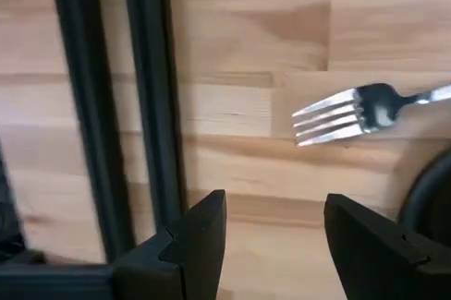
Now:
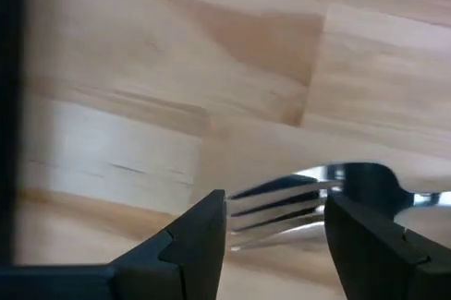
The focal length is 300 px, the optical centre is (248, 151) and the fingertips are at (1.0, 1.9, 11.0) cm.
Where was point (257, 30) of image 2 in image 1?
[292, 19]
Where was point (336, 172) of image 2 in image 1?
[353, 93]
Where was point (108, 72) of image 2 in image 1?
[215, 62]
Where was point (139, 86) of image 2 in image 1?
[232, 67]
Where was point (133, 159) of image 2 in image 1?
[237, 108]
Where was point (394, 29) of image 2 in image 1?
out of view
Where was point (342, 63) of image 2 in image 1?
[346, 26]
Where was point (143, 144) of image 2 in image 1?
[241, 99]
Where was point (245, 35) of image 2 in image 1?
[285, 24]
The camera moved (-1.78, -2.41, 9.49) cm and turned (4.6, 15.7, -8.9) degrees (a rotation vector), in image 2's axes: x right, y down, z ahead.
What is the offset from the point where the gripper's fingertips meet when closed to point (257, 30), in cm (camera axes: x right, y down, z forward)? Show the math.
In image 1: (292, 19)
Lens distortion: small
Corrected for the turn = (292, 19) rotated by (-4.6, -15.7, 8.9) degrees = (227, 50)
Shift in x = 227 - 257 = -30 px
Pixels from centre = 227 - 248 = -21 px
Depth = (focal length * move right - pixels from centre * move ahead) / shift = (300 * (-1.78) - (-21) * 9.49) / (-30) = (-534 - (-199.29)) / (-30) = -334.71 / (-30) = 11.2 cm
Right of the camera = (x - centre x) * depth / focal length = (257 - 248) * 11.2 / 300 = 0.3 cm
Down from the camera = (y - centre y) * depth / focal length = (30 - 151) * 11.2 / 300 = -4.5 cm
Offset = (right, down, depth) - fingertips = (0.3, -4.5, 11.2) - (1.0, 1.9, 11.0) = (-0.7, -6.4, 0.2) cm
Is that point where the fingertips would close? no
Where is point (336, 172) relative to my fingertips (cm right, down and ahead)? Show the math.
In image 1: (353, 93)
Lens distortion: small
Corrected for the turn = (353, 93) rotated by (-4.6, -15.7, 8.9) degrees = (272, 130)
Shift in x = 272 - 336 = -64 px
Pixels from centre = 272 - 248 = 24 px
Depth = (focal length * move right - pixels from centre * move ahead) / shift = (300 * (-1.78) - 24 * 9.49) / (-64) = (-534 - 227.76) / (-64) = -761.76 / (-64) = 11.9 cm
Right of the camera = (x - centre x) * depth / focal length = (336 - 248) * 11.9 / 300 = 3.5 cm
Down from the camera = (y - centre y) * depth / focal length = (172 - 151) * 11.9 / 300 = 0.8 cm
Offset = (right, down, depth) - fingertips = (3.5, 0.8, 11.9) - (1.0, 1.9, 11.0) = (2.5, -1.1, 0.9) cm
Is that point where the fingertips would close? maybe
